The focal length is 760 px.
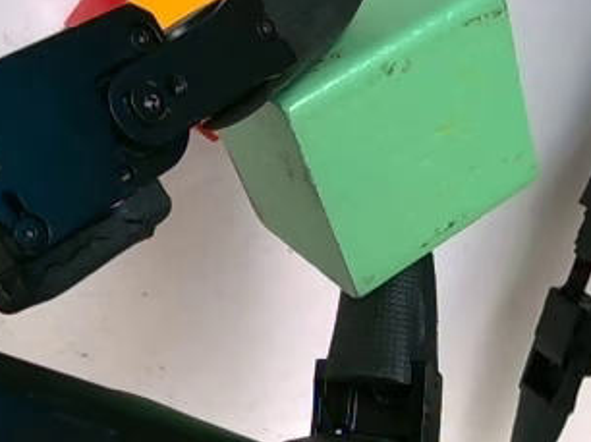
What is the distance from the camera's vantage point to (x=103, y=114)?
0.09 m

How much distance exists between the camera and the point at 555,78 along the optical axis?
0.36m

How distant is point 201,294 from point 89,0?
12.8 cm

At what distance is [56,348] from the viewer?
11.57 inches

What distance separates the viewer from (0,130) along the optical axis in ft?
0.26

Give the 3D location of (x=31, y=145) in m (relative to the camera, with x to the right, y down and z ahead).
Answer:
(-0.029, -0.008, 0.083)

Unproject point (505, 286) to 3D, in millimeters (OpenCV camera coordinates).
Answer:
(110, 35, 407)

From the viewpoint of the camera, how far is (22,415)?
6.1cm

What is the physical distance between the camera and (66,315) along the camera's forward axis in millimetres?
291

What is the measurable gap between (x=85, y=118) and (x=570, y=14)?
0.32 metres

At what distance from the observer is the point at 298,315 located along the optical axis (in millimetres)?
348

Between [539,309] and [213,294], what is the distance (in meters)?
0.20

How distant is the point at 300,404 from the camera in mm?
370

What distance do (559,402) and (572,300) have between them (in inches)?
1.67

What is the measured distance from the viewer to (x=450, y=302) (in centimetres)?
39.2

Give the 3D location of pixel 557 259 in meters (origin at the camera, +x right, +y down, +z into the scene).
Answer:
(0.141, 0.021, 0.418)
